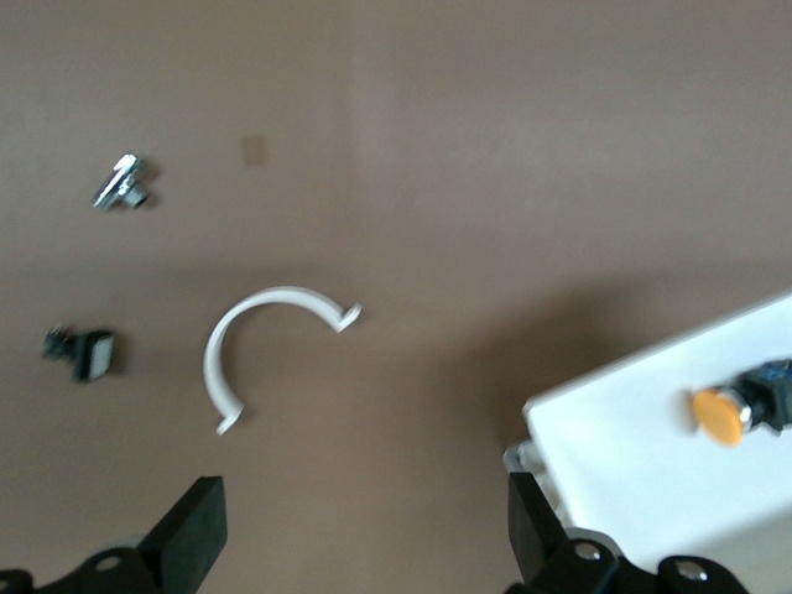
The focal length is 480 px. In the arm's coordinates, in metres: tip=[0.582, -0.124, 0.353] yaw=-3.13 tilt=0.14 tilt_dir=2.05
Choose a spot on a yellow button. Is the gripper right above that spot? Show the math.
Yellow button: at (715, 411)
Spot straight below the gripper: (368, 289)
Error right in the image ≈ 0.240 m
Error up in the image ≈ -0.054 m
Image right, in the arm's axes = (cos(yaw), sin(yaw)) = (cos(-3.13), sin(-3.13)) = (-1.000, -0.012)
Image up, in the arm's axes = (-sin(yaw), cos(yaw)) = (0.012, -1.000)
Move = error right × image right + error up × image up = 0.240 × (-1.000, -0.012) + (-0.054) × (0.012, -1.000) = (-0.241, 0.051) m
New position = tip + move = (0.582, -0.124) + (-0.241, 0.051) = (0.341, -0.073) m
Distance to move = √((-0.241)² + 0.051²) = 0.246 m
Lined up (within 0.02 m)? 0.246 ≥ 0.02, so no
